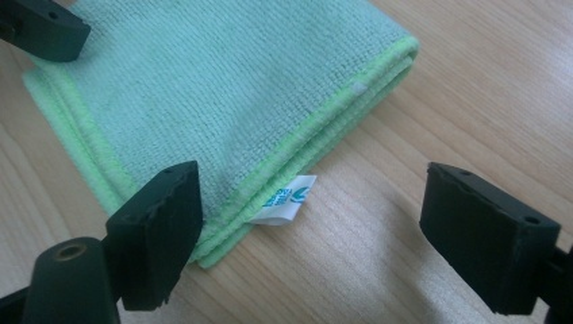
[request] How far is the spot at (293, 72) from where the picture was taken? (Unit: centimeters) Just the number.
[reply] 10.8
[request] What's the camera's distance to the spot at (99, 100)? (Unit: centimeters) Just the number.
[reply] 12.0
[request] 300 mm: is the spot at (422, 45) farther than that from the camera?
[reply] no
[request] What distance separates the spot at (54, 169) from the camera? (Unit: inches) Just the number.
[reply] 4.8
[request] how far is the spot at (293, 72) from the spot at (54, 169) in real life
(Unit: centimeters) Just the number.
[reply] 10.7
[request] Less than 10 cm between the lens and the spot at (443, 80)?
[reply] no
